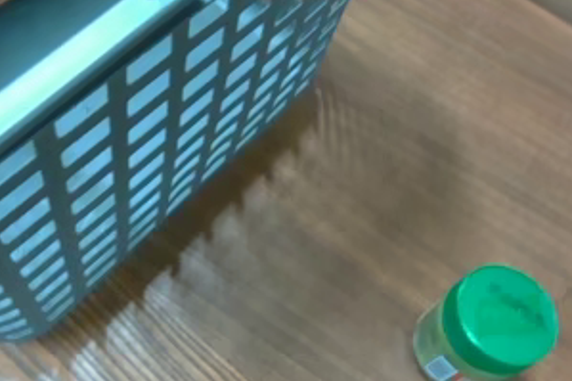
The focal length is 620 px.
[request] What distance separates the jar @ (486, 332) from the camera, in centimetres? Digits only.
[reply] 37.4
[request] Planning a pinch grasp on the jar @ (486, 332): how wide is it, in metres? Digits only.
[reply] 0.062
